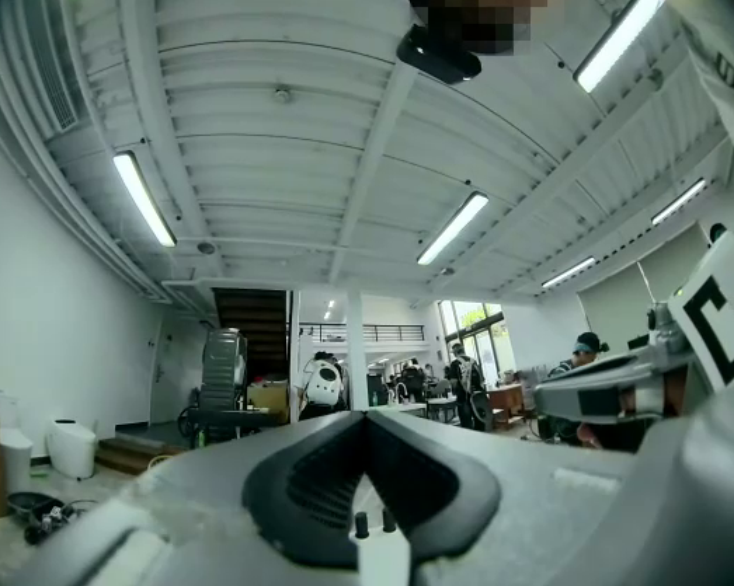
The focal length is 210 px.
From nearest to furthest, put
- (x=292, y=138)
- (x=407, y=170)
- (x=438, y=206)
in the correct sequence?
(x=292, y=138) → (x=407, y=170) → (x=438, y=206)

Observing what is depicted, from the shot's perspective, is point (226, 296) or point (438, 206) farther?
point (226, 296)

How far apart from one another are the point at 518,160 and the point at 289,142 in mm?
2090

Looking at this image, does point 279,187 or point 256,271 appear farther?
point 256,271

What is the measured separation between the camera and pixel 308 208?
2110mm

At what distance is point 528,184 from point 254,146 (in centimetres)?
271.3

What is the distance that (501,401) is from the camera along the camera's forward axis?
3216mm

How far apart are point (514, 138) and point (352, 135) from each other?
1.41 metres

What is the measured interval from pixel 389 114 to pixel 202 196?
1.88 metres

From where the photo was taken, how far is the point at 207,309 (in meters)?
3.62

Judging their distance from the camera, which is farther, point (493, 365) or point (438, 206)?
point (493, 365)

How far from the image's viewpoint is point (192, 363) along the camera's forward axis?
3496 millimetres

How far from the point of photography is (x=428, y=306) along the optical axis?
6225 mm

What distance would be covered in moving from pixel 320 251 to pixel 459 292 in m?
2.80

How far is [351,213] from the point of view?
2.04 m

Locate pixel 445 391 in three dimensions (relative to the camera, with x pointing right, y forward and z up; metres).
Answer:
(1.402, 3.416, -1.738)

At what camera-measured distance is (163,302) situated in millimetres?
2830

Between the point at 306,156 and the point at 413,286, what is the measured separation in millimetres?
2797

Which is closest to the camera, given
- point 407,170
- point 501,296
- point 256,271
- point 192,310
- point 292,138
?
point 292,138

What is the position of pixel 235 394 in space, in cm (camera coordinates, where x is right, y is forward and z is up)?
(-178.7, 239.6, -137.4)

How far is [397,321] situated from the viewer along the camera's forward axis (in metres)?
5.95

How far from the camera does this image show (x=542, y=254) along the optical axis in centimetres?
316.5

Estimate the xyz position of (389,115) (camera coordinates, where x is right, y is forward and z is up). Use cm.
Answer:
(16.2, 121.9, 121.6)
